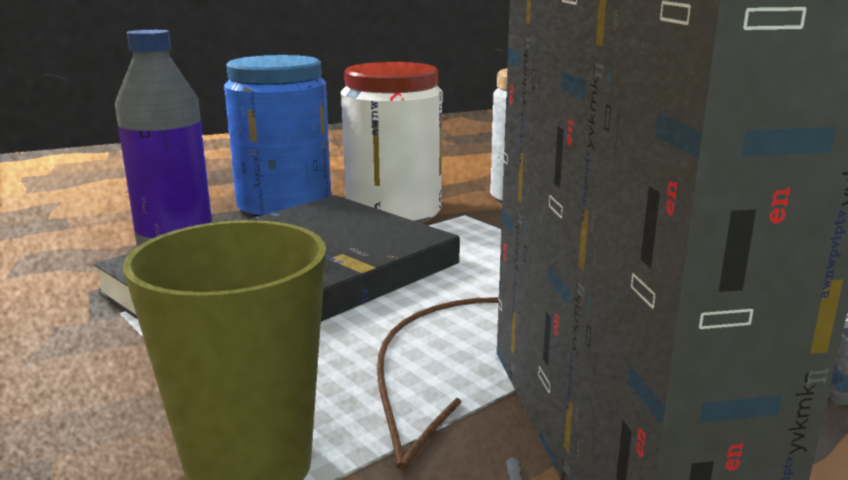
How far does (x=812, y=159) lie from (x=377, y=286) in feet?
1.12

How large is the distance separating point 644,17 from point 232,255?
0.693 ft

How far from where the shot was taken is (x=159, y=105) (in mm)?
553

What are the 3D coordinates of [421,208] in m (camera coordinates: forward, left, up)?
(0.650, 0.002, 0.028)

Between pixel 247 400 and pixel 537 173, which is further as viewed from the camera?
pixel 537 173

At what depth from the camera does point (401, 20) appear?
103.9 cm

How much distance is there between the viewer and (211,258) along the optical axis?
34.5cm

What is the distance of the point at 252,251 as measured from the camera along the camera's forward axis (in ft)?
1.14

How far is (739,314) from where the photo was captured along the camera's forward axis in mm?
223

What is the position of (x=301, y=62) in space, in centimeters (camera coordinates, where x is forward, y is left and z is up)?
(65.0, 10.7, 15.5)

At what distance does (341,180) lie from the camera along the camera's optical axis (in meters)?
0.79

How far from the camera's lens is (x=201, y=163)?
593mm

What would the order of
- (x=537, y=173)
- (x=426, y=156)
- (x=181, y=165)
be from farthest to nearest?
(x=426, y=156)
(x=181, y=165)
(x=537, y=173)

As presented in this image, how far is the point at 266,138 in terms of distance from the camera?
25.20 inches

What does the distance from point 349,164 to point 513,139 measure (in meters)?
0.29

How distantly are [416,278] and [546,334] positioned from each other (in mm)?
207

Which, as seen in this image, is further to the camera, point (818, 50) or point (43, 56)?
point (43, 56)

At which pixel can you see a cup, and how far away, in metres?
(234,343), 0.283 metres
